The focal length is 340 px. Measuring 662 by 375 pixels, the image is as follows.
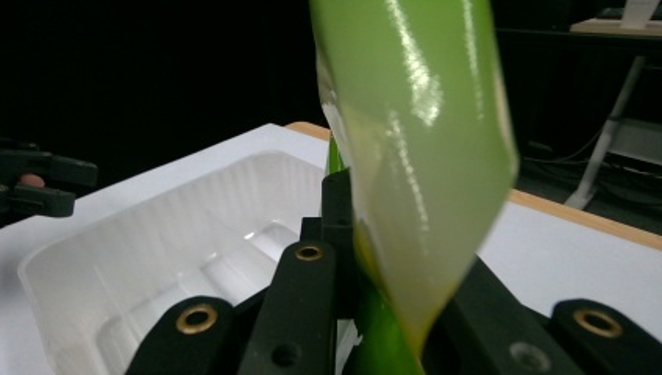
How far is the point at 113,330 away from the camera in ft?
0.969

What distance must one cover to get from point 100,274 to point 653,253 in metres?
0.514

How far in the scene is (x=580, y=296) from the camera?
11.66 inches

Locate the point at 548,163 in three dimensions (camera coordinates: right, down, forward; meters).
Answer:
(1.118, -0.122, 1.727)

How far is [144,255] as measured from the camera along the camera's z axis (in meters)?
0.307

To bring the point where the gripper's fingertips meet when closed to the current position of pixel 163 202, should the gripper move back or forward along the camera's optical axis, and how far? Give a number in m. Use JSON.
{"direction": "forward", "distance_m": 0.195}

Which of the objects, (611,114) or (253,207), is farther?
(611,114)

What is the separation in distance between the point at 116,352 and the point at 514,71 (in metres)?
1.669

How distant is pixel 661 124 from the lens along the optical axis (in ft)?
4.048

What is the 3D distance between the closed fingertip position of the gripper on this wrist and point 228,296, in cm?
25.1

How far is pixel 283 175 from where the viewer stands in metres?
0.372

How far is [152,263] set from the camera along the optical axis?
315 mm

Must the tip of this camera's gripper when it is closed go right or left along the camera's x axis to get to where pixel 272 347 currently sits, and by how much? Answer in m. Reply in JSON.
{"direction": "left", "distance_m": 0.017}

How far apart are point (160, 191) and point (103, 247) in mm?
221

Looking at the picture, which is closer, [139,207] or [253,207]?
[139,207]

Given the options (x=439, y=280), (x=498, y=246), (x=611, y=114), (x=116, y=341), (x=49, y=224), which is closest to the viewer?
(x=439, y=280)

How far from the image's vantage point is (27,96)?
2.633ft

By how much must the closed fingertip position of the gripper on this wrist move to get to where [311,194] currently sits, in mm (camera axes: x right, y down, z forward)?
(-28, 1, 234)

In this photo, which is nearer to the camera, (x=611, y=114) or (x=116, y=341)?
(x=116, y=341)

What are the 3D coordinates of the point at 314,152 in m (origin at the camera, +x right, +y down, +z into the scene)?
(-0.026, -0.059, 0.572)

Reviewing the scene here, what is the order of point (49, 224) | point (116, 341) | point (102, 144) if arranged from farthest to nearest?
point (102, 144) > point (49, 224) > point (116, 341)

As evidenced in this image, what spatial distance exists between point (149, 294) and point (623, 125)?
1.644 m

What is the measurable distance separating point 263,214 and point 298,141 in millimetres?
247

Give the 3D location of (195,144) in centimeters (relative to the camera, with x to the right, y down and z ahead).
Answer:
(-48.3, -15.3, 121.9)

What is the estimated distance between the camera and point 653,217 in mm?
1362

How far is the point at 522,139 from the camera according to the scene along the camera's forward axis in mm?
1529

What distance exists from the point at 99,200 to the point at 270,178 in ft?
0.924
